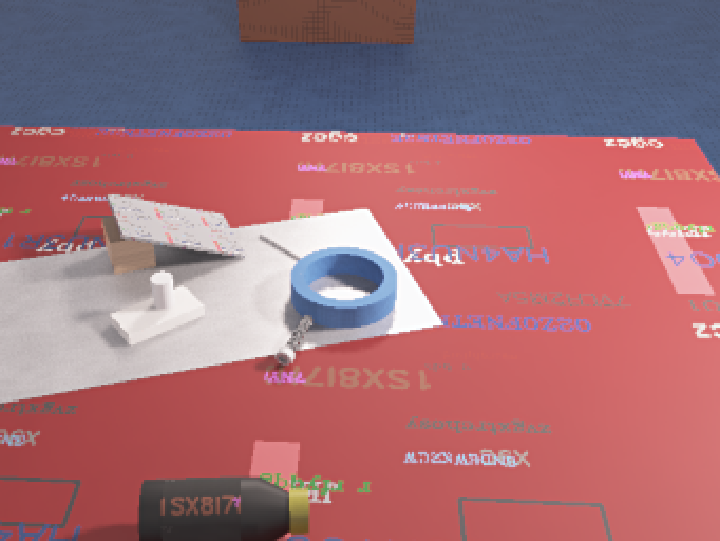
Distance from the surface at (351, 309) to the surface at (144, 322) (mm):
189
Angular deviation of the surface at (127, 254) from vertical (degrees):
0
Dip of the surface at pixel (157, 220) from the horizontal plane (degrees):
23
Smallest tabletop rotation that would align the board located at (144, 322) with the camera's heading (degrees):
50
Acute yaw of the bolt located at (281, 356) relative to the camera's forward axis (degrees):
17
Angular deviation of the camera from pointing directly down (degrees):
56
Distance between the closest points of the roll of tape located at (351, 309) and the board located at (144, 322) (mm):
84
